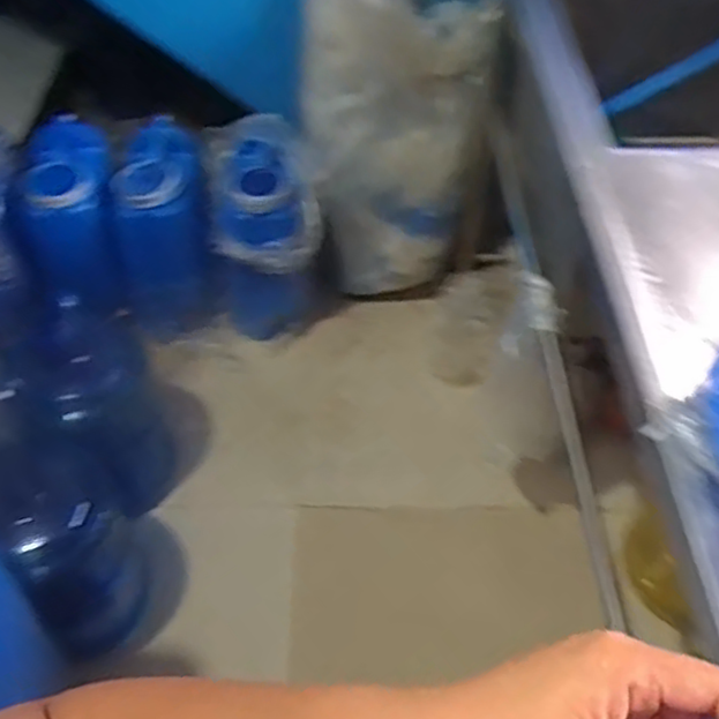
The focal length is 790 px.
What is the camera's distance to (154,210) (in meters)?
1.558

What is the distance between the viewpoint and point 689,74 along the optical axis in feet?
4.339

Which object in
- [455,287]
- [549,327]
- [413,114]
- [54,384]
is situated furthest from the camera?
[455,287]

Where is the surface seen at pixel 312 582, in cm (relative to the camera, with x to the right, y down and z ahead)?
(-9.2, 43.4, 153.6)

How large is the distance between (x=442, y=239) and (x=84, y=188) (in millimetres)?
744

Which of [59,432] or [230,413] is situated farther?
[230,413]

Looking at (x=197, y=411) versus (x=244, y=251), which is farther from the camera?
(x=197, y=411)

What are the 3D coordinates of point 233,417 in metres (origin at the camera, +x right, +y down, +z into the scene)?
(-0.282, 0.130, 1.777)

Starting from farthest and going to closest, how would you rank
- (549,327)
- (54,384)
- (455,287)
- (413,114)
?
(455,287)
(413,114)
(54,384)
(549,327)

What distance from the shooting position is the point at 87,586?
1.213 meters

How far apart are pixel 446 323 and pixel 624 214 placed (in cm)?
85.9

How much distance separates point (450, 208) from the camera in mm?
1692

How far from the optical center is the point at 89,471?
138.2 cm

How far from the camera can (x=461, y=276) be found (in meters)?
1.779

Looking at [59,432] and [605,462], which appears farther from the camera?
[605,462]

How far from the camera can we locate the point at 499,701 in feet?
0.955

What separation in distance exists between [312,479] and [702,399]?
1.193m

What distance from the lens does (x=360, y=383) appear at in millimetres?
1776

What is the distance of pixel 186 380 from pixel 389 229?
55.2cm

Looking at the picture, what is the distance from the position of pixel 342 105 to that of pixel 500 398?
0.665 m

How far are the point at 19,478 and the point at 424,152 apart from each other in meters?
0.961

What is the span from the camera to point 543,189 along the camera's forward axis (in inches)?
47.98

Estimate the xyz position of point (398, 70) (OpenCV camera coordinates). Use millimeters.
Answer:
(71, -521, 1438)
